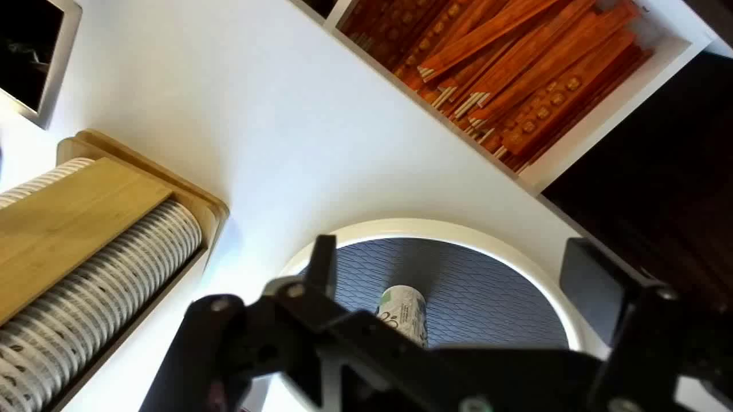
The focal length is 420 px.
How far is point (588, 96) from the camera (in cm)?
52.6
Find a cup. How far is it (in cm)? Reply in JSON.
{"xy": [405, 309], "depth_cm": 50.3}
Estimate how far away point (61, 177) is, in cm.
48.7
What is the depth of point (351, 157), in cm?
51.2
